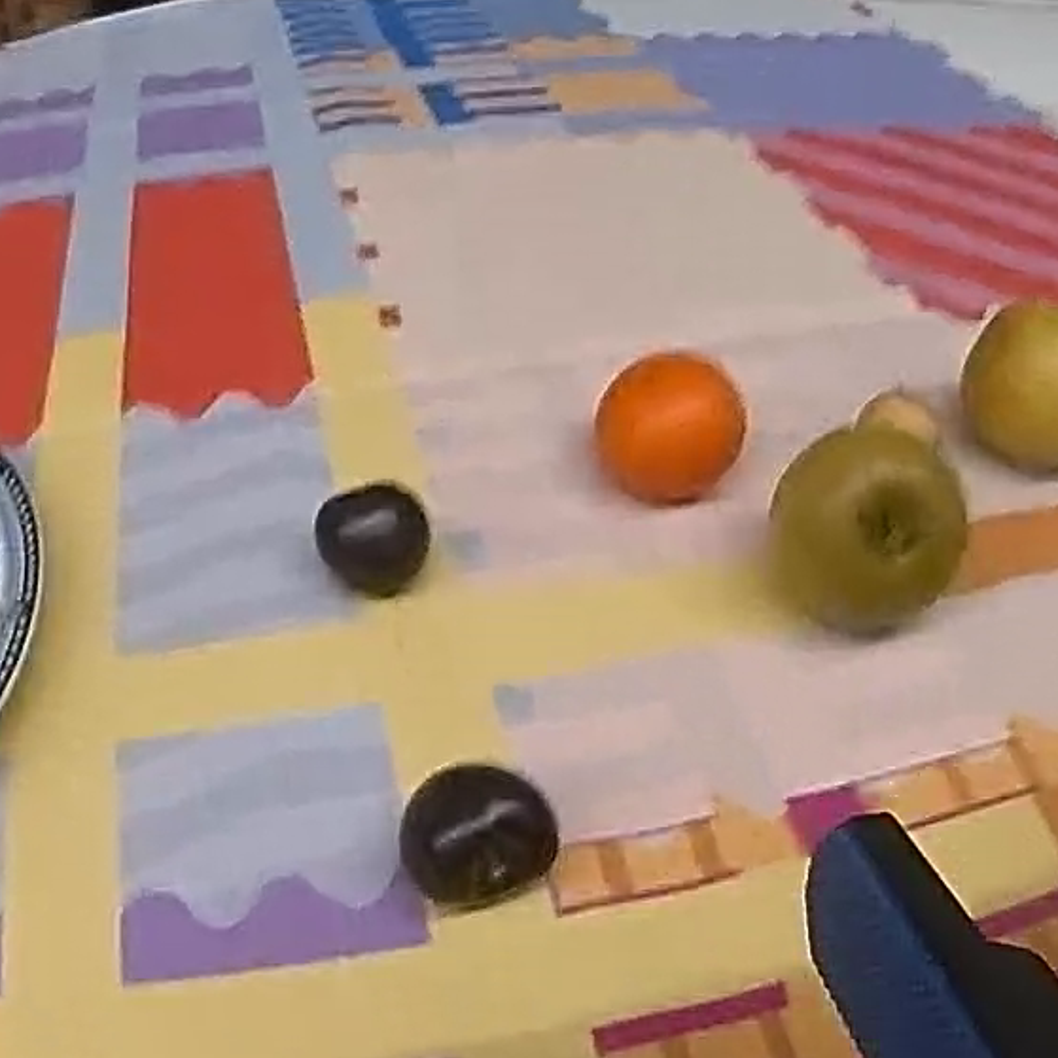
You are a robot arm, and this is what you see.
> Suppose the picture is mirrored left-to-right. Is the larger orange @ <674, 423> then to the right or left of the green apple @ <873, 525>?
right
> To carry something from the larger orange @ <674, 423> over to the green apple, which direction in the camera image does the arm travel, right or left?
right
